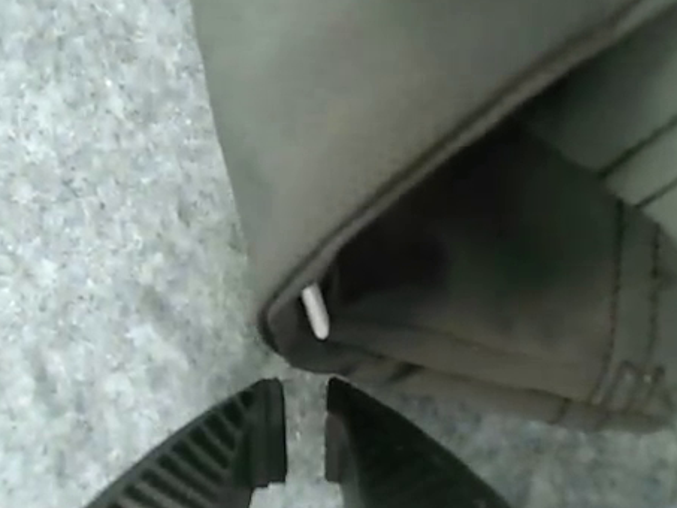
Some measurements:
Operator: Work out how far the spot at 272,453 is from the camera's viewpoint.
A. 0.064 metres B. 0.036 metres C. 0.112 metres
Robot: C
Operator: Work out how far the spot at 178,450 is from the camera's viewpoint.
A. 0.103 metres B. 0.167 metres C. 0.440 metres D. 0.271 metres
Robot: A
Operator: Work out how far the spot at 54,232 is from the camera's viewpoint.
A. 0.427 metres B. 0.235 metres C. 0.129 metres
Robot: C
Operator: Work out how far the spot at 540,166 is from the camera's viewpoint.
A. 0.011 metres B. 0.053 metres C. 0.024 metres D. 0.116 metres
Robot: D
Operator: Work out how far the spot at 577,265 is from the camera's viewpoint.
A. 0.251 metres B. 0.116 metres
Robot: B
Operator: Work out how far the spot at 652,202 is from the camera's viewpoint.
A. 0.092 metres B. 0.141 metres
Robot: A
Operator: what depth is the spot at 41,254 at
A. 0.059 metres B. 0.012 metres C. 0.129 metres D. 0.027 metres
Robot: C
Operator: I need the actual distance from the spot at 540,166 to the spot at 54,232, not the on-screen one.
A. 0.090 metres B. 0.196 metres
Robot: A
